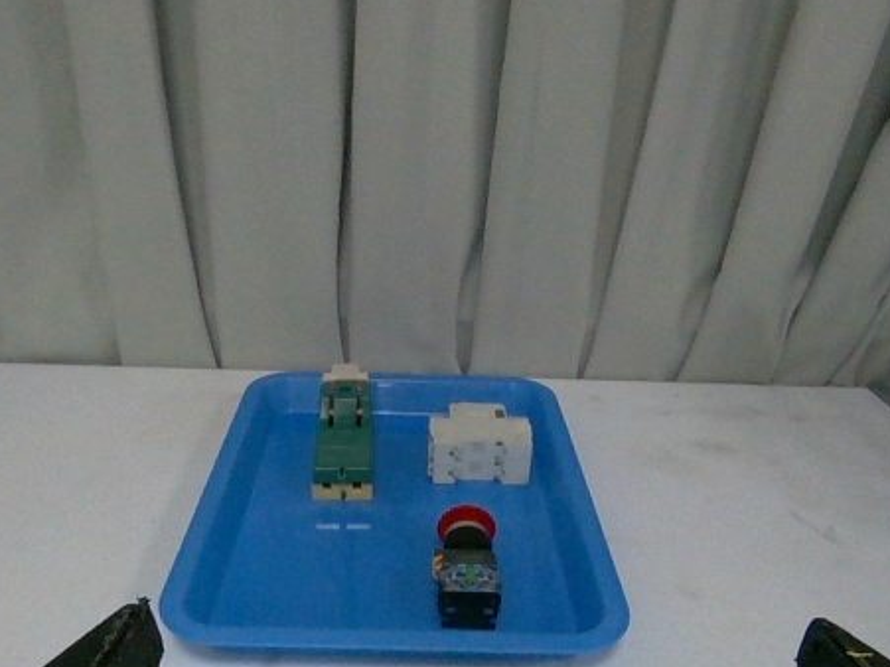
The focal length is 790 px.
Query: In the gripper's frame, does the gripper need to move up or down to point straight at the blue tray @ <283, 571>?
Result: down
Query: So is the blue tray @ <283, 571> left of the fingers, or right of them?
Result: left
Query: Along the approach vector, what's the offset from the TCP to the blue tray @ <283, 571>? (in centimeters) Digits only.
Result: 32.3
